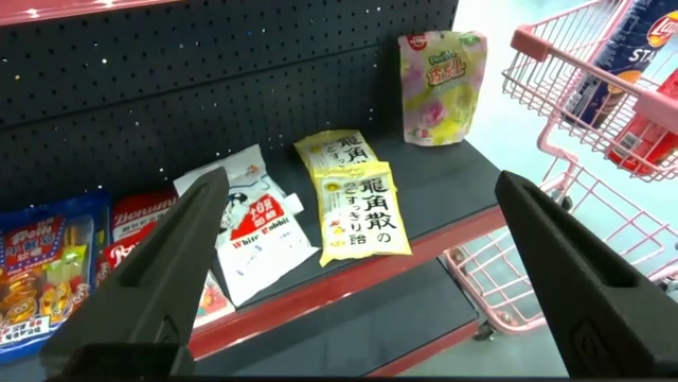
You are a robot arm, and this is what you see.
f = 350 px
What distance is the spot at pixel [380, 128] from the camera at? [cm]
70.6 centimeters
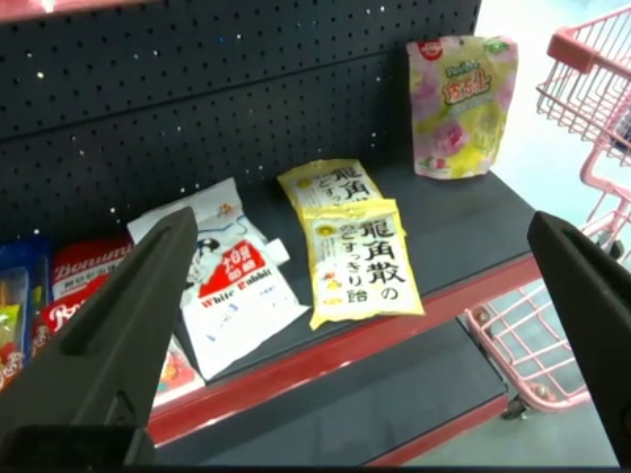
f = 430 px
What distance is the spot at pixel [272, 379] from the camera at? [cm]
47.7 centimeters
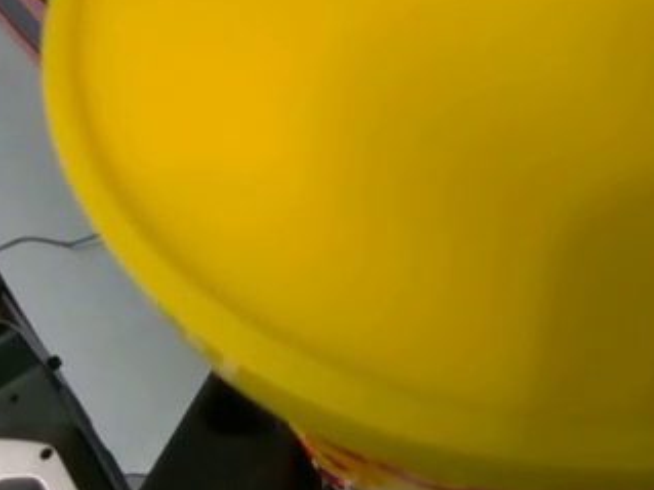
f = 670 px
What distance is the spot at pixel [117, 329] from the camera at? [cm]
140.4 centimeters
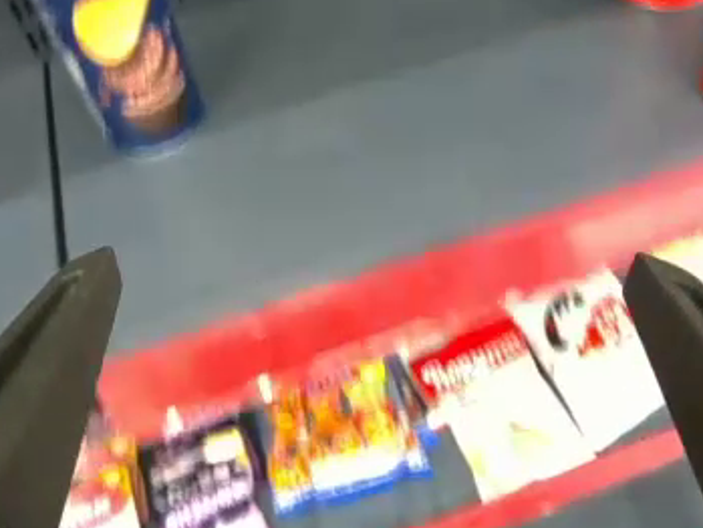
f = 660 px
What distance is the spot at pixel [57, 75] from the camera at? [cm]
47.0 centimeters
